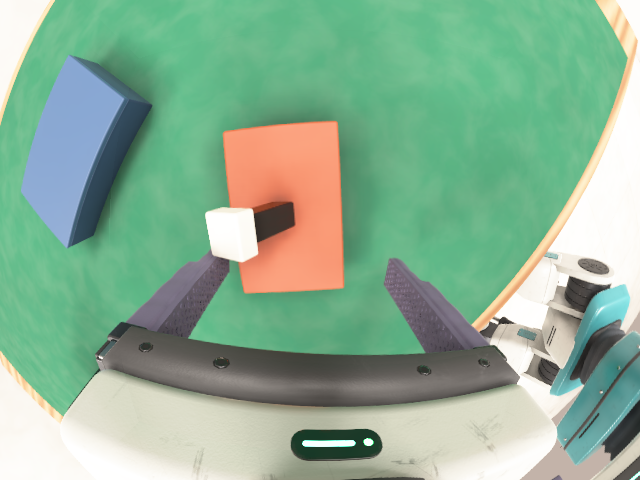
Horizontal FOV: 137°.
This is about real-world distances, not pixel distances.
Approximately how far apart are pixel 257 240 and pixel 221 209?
0.101ft

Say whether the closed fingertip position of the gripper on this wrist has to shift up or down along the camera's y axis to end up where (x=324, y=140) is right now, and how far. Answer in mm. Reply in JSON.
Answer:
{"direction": "up", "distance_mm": 95}

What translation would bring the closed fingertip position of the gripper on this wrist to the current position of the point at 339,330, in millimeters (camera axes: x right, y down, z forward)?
(31, 85, 92)

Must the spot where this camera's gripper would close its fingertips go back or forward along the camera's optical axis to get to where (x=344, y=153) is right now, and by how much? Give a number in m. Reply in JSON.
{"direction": "forward", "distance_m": 0.033}

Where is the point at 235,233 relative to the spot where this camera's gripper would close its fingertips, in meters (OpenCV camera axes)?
(-0.040, -0.023, -0.058)

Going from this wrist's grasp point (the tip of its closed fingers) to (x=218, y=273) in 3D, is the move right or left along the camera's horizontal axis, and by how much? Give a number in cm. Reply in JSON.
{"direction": "left", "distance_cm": 6.0}

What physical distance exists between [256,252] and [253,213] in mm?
25

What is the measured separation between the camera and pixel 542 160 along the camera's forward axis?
0.793ft

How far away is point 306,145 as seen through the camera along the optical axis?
19.5 cm

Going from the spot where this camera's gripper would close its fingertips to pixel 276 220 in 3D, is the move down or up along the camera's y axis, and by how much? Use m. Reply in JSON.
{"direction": "up", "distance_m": 0.033}

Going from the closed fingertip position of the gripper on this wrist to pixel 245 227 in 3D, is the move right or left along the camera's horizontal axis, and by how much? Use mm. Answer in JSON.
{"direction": "left", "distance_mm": 35}

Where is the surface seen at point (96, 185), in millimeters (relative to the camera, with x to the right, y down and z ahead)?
(-232, -57, 207)

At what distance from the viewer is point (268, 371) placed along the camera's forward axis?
6.5 centimetres

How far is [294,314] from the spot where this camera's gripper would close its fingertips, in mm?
107

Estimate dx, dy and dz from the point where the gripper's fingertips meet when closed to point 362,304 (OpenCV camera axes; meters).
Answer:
(0.056, 0.052, 0.082)

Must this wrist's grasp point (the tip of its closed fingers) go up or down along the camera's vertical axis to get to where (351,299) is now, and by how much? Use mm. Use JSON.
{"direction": "down", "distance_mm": 45}

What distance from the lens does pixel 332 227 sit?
21.5 cm

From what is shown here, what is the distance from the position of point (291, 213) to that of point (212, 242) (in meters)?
0.065

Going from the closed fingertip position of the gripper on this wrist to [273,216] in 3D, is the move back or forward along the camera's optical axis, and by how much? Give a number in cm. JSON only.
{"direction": "back", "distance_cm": 2.4}

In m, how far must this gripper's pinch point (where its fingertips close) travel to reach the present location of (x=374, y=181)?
0.105
